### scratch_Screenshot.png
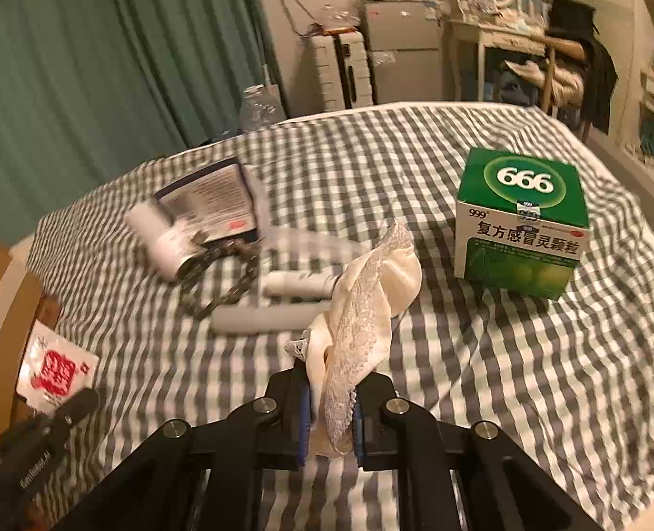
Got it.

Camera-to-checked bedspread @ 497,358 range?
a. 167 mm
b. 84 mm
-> a.
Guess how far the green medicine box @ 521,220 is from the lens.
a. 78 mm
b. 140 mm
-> b.
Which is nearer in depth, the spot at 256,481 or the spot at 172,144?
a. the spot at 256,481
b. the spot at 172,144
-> a.
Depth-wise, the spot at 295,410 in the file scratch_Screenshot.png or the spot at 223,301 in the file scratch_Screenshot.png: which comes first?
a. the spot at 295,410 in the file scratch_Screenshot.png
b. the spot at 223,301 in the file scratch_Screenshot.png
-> a.
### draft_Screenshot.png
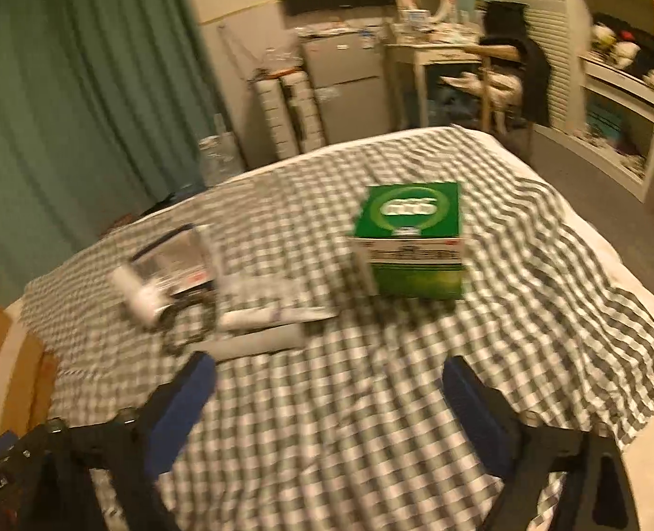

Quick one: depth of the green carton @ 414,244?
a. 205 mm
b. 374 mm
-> a.
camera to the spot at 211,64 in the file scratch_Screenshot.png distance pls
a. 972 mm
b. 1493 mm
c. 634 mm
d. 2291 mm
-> b.
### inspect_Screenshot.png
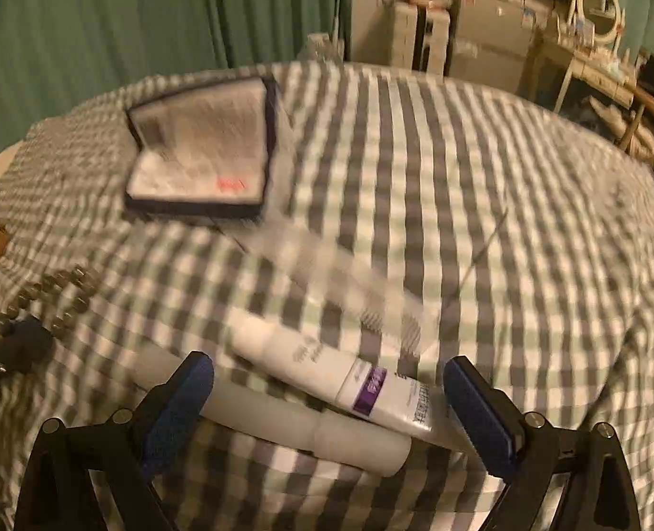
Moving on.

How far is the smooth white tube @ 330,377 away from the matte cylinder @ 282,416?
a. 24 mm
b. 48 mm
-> a.
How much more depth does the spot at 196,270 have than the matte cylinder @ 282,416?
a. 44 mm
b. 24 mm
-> a.
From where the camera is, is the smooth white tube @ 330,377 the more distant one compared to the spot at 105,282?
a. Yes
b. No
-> b.
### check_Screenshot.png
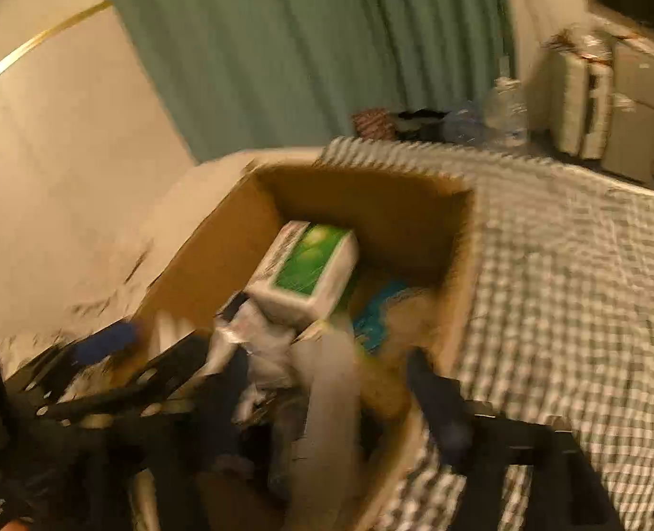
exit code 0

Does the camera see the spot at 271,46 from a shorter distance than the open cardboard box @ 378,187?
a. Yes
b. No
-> b.
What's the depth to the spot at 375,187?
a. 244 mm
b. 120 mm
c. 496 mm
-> a.
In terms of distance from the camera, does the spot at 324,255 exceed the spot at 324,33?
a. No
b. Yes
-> a.
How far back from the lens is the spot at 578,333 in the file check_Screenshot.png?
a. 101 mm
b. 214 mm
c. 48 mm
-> b.
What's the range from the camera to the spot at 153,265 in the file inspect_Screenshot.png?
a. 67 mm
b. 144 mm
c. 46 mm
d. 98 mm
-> b.
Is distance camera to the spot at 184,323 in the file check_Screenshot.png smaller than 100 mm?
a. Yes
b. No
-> b.
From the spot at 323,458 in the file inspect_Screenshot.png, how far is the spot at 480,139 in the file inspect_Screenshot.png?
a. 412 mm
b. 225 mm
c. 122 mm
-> b.
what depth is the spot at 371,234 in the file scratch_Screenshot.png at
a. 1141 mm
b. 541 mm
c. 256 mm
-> c.
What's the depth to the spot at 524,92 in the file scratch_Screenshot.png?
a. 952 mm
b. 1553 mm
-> a.
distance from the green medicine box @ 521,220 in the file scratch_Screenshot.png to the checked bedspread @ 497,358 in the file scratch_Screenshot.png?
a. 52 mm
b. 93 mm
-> b.
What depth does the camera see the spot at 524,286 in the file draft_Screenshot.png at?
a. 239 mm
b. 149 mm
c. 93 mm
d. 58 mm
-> a.
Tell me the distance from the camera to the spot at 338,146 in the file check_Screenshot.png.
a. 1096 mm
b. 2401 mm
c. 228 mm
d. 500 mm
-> d.
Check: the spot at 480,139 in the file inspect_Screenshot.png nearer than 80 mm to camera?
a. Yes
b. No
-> b.
